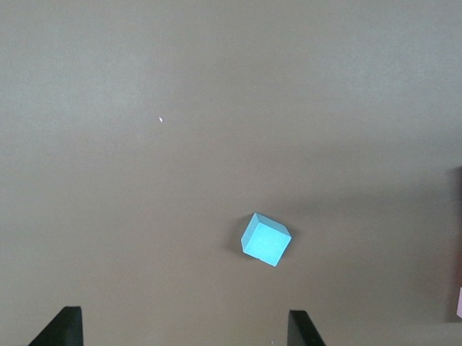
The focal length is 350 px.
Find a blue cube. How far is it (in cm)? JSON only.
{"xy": [265, 239], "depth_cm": 58.5}
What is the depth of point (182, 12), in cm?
55.6
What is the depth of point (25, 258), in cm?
66.1
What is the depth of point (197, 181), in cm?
62.2
